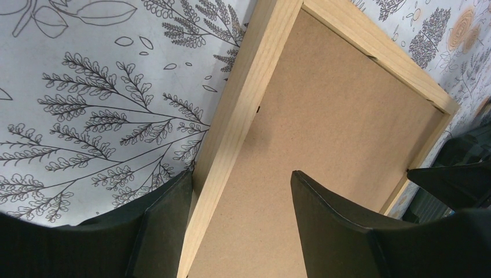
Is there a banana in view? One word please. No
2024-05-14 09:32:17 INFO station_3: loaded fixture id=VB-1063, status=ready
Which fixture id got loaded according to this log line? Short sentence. The loaded fixture id is VB-1063.
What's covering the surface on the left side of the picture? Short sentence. It's a white covering printed with dark leafy branches.
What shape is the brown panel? It looks rectangular.
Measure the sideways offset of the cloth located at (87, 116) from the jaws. Left by 0.066m
